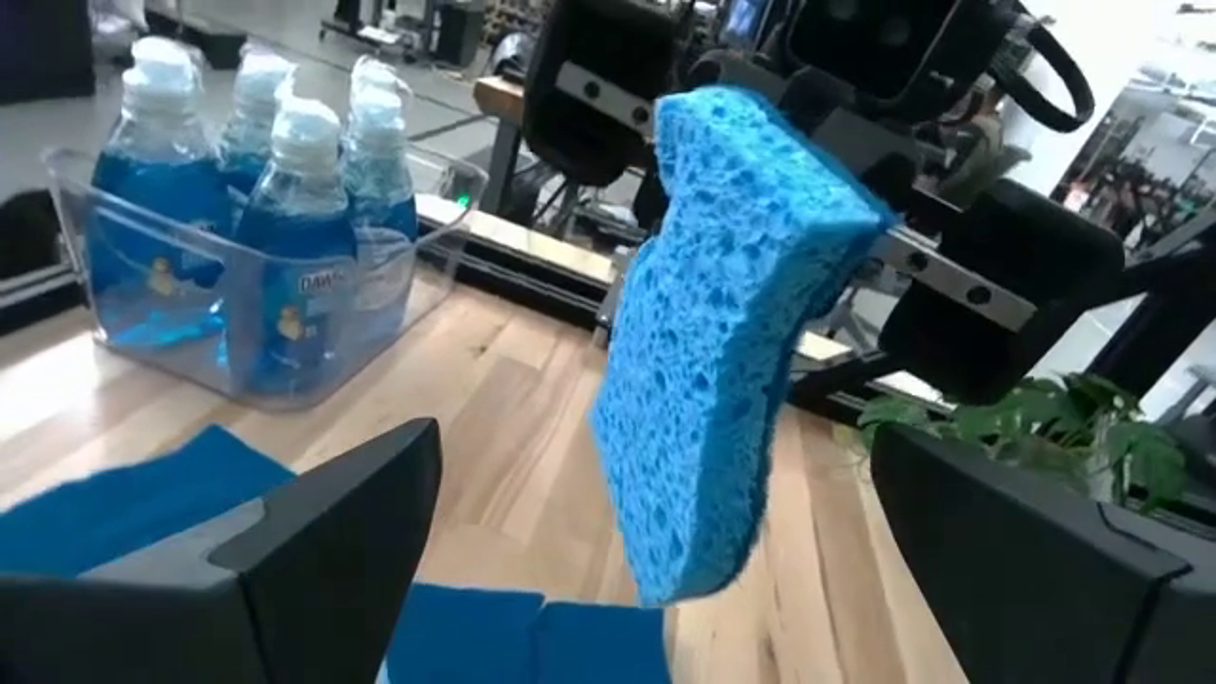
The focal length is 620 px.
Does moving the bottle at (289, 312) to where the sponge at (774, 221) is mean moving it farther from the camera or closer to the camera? closer
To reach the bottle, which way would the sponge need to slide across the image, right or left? left
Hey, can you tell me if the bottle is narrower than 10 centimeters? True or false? true
